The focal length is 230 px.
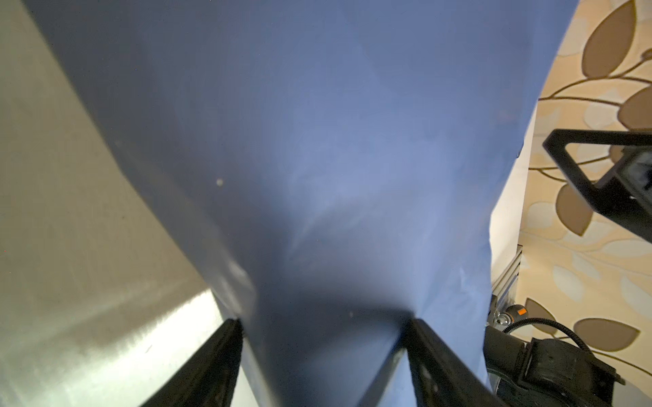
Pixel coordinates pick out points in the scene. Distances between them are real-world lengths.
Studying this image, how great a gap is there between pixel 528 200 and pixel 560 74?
0.846 feet

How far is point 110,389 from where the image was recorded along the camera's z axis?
0.093m

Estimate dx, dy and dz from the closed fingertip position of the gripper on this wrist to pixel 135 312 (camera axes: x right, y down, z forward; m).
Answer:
(-0.078, -0.008, 0.000)

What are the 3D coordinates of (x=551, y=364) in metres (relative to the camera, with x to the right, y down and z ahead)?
(0.307, 0.205, 0.306)

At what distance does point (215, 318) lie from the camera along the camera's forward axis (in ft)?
0.380

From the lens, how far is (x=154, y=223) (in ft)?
0.306

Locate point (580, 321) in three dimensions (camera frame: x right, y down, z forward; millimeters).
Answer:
(603, 262, 533)

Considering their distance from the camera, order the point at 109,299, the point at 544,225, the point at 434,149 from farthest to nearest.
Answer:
the point at 544,225, the point at 109,299, the point at 434,149

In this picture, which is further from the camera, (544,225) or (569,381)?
(544,225)

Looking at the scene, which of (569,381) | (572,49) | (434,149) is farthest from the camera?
(572,49)

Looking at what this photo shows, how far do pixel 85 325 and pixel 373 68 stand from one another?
0.130m

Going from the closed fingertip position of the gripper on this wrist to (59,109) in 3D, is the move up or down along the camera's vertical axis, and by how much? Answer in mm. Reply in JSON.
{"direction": "up", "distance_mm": 79}

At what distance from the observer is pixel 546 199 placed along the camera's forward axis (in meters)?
0.528

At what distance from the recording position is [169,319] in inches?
4.03

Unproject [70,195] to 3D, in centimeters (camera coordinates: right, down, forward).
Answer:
(-8.8, -0.2, 7.8)

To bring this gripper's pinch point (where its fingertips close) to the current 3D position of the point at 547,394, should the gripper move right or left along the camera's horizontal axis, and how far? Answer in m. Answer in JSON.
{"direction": "right", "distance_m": 0.290}

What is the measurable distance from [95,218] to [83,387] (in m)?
0.063

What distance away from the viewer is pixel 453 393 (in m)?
0.061

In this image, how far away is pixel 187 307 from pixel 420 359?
10.2 centimetres

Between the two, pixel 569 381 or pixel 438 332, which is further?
pixel 569 381

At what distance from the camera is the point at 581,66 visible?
44.5 centimetres

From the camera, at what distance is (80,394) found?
0.087m

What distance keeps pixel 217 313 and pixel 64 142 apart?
0.291 feet

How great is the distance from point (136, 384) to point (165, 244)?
59 mm

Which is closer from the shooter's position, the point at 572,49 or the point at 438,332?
the point at 438,332

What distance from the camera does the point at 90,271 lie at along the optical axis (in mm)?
84

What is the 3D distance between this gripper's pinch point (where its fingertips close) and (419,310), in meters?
0.041
